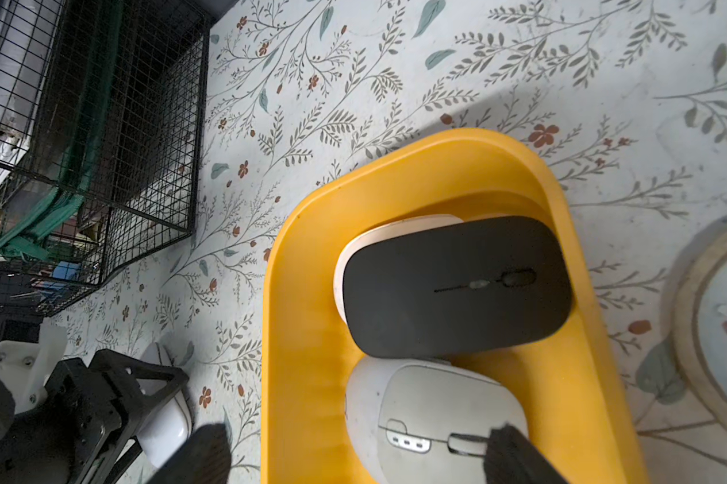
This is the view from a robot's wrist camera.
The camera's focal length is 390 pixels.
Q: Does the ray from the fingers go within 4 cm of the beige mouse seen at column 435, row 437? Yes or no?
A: no
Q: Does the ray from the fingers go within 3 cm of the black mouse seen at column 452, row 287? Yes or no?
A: no
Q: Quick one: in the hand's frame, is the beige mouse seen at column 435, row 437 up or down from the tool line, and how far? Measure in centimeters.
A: down: 7.1 cm
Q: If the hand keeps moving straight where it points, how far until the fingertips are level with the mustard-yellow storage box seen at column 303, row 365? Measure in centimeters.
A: approx. 10.8 cm
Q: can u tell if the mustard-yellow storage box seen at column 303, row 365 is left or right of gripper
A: left
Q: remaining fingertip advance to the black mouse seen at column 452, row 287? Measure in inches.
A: approx. 3.5 in
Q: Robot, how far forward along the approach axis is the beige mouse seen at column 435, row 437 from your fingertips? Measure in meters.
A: approx. 0.055 m
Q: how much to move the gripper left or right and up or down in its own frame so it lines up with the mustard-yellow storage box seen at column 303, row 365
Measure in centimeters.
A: left: 3.5 cm, then down: 8.4 cm
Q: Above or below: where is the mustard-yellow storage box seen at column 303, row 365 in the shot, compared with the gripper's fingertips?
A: above
